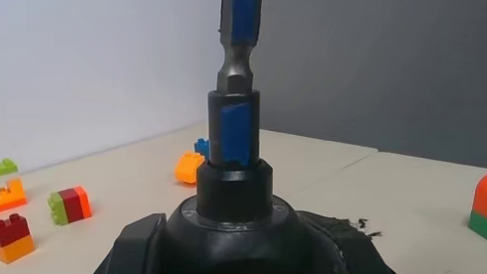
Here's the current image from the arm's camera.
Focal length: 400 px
From the image, the width of the orange-and-green block @ (68, 204) is estimated at 4.2 cm.
The camera sees the orange-and-green block @ (68, 204) at a depth of 43.9 cm.
